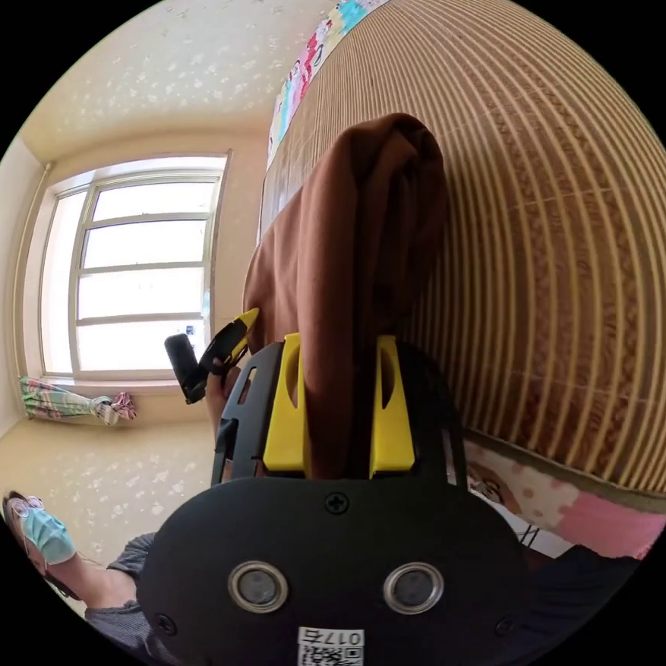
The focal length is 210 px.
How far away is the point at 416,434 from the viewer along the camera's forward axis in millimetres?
66

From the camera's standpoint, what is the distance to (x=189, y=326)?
4.686ft

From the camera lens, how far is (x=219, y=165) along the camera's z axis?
128.5 centimetres

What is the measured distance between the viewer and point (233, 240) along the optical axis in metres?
1.356

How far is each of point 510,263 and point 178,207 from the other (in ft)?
6.944

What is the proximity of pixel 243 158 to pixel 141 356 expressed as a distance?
177.7 centimetres

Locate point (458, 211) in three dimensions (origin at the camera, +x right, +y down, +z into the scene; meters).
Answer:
(0.083, -0.081, 0.114)

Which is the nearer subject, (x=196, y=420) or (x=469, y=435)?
(x=469, y=435)

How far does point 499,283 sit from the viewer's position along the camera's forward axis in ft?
0.318

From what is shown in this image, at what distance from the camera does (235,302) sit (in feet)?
4.657

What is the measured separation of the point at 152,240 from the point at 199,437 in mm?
1617

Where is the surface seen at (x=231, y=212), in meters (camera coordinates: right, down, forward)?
(-0.744, -0.888, 1.319)

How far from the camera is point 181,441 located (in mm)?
1183

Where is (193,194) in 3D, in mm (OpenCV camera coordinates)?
(-1180, -1184, 1351)

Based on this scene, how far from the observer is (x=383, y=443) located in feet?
0.207

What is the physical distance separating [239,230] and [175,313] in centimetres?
80.0

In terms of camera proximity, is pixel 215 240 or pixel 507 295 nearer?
pixel 507 295

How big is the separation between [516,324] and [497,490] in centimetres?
10.1

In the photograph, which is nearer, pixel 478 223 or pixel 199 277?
pixel 478 223

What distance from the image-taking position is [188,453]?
107.9cm

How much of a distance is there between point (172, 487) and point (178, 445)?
416 mm
